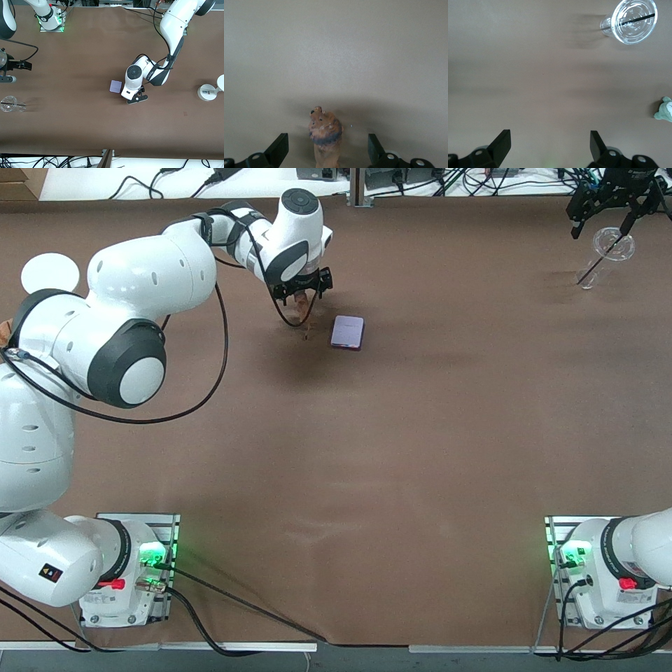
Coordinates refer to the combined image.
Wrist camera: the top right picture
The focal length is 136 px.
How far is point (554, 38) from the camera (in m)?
0.43
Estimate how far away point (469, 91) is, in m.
0.48
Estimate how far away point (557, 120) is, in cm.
52.8
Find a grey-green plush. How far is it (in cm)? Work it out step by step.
Position in the image: (665, 110)
Opposite edges: (662, 97), (662, 119)
Span in pixels = 119 - 97 = 22 px
Actual span ~ 8.2 cm
Distance = focal length * actual span / span in pixels = 136 * 8.2 / 22 = 50.7 cm
